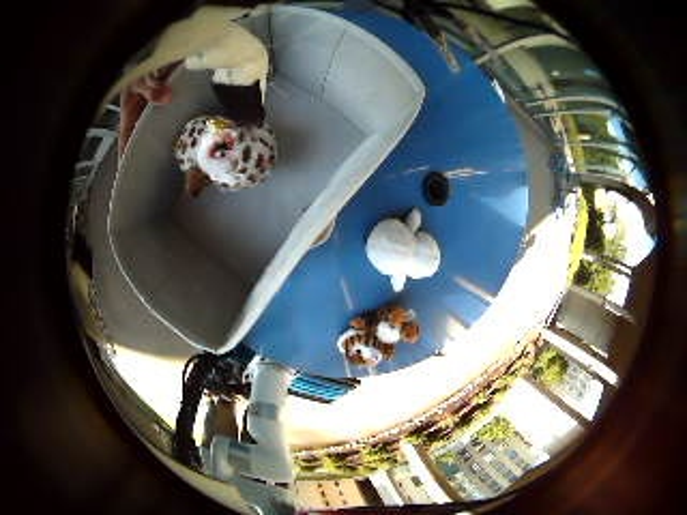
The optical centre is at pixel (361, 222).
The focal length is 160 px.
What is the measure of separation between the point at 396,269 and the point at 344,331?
198mm

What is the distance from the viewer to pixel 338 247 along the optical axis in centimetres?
28.0

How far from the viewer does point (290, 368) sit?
0.314 metres

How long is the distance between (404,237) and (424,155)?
7.04 inches

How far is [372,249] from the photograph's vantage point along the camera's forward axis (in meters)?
0.235

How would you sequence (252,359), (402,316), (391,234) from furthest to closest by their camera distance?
1. (252,359)
2. (402,316)
3. (391,234)

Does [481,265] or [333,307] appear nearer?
[333,307]

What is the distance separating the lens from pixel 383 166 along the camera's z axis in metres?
0.269

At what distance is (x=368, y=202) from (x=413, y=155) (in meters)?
0.129

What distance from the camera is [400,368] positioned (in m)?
0.416

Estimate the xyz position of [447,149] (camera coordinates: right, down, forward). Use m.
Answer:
(0.190, -0.190, 0.294)

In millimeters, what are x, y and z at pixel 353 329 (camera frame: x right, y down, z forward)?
(-13, 188, 303)

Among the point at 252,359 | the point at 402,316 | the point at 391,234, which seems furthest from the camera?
the point at 252,359

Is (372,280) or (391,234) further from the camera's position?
(372,280)

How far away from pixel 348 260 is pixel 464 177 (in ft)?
1.062

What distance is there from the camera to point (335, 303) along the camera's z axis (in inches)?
11.91

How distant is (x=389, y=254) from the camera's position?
227 millimetres

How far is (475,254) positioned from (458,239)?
96 millimetres

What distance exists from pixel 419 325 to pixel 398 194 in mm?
340

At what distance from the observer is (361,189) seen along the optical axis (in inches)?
10.59

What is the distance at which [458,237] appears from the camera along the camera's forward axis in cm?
35.1

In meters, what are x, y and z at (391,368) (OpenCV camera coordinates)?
(0.099, 0.399, 0.403)
